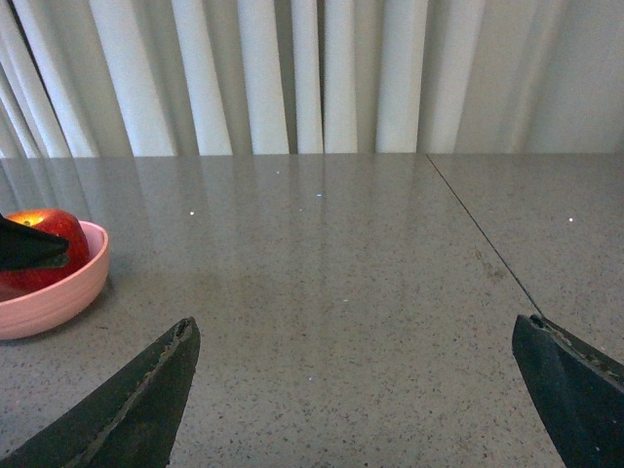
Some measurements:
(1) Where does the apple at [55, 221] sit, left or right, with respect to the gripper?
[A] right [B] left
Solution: B
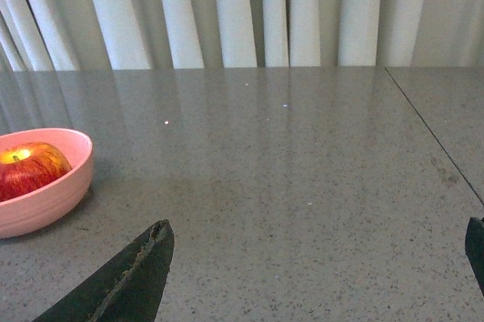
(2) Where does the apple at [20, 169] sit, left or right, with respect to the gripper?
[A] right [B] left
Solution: B
